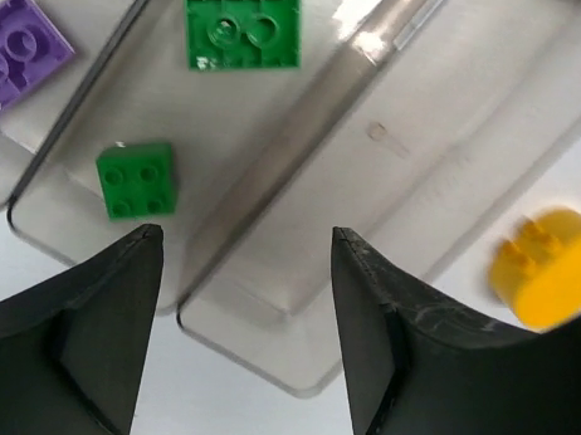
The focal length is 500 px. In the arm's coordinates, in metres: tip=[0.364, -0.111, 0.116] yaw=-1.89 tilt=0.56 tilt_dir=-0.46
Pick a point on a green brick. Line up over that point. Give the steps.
Green brick: pixel (136, 174)
Where the gripper would land: (236, 148)
Gap right in the picture ≈ -0.047 m
Gap up in the picture ≈ -0.006 m
Picture right, in the arm's axes = (cos(yaw), sin(yaw)) = (cos(-1.89), sin(-1.89)) = (-0.314, -0.949)
Picture up, in the arm's axes = (-sin(yaw), cos(yaw)) = (0.949, -0.314)
Move = gap right × picture right + gap up × picture up = -0.047 × (-0.314, -0.949) + (-0.006) × (0.949, -0.314) = (0.009, 0.046) m
Target = tip + move = (0.364, -0.111) + (0.009, 0.046) = (0.373, -0.065) m
Distance to move = √(0.009² + 0.046²) = 0.047 m
Lined up already (within 0.02 m)? 0.047 ≥ 0.02, so no
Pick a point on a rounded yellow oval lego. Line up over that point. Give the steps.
Rounded yellow oval lego: pixel (561, 262)
Where the gripper would land: (236, 148)
Gap right in the picture ≈ 0.160 m
Gap up in the picture ≈ -0.054 m
Picture right, in the arm's axes = (cos(yaw), sin(yaw)) = (cos(-1.89), sin(-1.89)) = (-0.314, -0.949)
Picture up, in the arm's axes = (-sin(yaw), cos(yaw)) = (0.949, -0.314)
Move = gap right × picture right + gap up × picture up = 0.160 × (-0.314, -0.949) + (-0.054) × (0.949, -0.314) = (-0.101, -0.135) m
Target = tip + move = (0.364, -0.111) + (-0.101, -0.135) = (0.263, -0.246) m
Distance to move = √((-0.101)² + (-0.135)²) = 0.169 m
Lined up already (within 0.02 m)? 0.169 ≥ 0.02, so no
